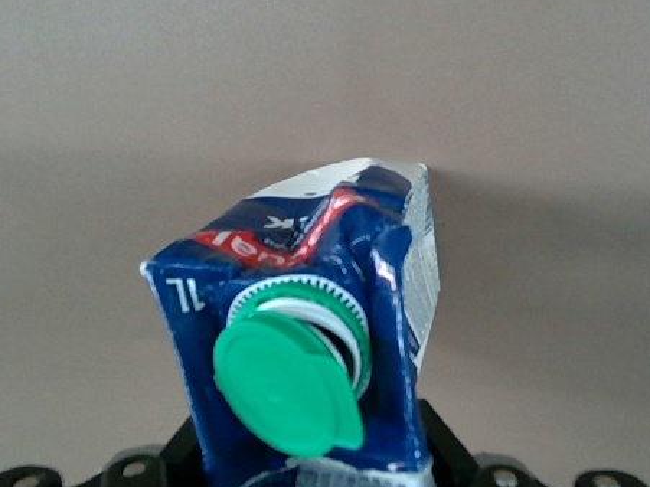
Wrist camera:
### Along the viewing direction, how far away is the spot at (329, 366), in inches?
4.2 inches

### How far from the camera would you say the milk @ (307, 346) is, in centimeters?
10.8 centimeters

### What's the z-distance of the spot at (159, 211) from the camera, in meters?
0.321 meters

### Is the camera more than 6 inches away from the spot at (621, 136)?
yep

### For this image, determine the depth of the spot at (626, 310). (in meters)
0.287 meters

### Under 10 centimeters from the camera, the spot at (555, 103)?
nope

